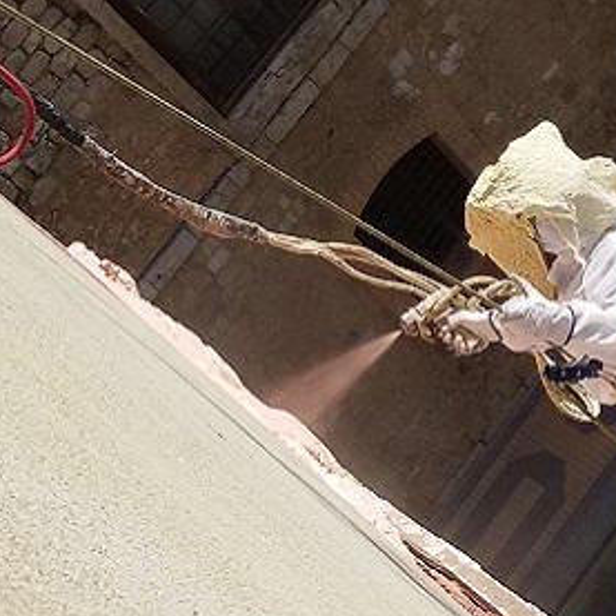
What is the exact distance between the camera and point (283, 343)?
364 inches

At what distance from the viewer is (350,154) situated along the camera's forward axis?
9.35 meters

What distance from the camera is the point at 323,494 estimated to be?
4514 mm

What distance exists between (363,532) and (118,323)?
38.2 inches

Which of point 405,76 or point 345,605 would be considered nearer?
point 345,605

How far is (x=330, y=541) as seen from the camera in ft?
10.5

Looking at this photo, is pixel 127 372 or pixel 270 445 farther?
pixel 270 445

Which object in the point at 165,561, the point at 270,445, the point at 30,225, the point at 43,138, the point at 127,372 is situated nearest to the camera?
the point at 165,561

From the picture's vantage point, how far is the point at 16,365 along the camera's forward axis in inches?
81.4

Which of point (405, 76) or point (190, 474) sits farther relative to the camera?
point (405, 76)

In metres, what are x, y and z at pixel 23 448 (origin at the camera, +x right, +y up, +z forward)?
(-0.34, -0.17, 1.69)

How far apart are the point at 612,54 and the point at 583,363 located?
6.00 metres

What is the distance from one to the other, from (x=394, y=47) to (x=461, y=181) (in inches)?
46.9

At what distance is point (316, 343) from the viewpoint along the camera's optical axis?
9374 millimetres

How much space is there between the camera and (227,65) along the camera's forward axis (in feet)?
29.6

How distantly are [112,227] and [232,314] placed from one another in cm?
100

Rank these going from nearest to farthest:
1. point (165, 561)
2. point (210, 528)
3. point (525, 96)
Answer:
point (165, 561)
point (210, 528)
point (525, 96)

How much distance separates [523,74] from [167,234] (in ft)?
9.49

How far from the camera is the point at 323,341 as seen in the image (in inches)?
371

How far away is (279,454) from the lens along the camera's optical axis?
14.9 feet

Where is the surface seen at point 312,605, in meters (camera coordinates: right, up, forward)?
(0.01, -0.46, 2.18)

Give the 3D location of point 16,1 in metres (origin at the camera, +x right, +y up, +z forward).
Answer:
(-1.61, 1.69, 7.97)

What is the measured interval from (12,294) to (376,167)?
6.86 m
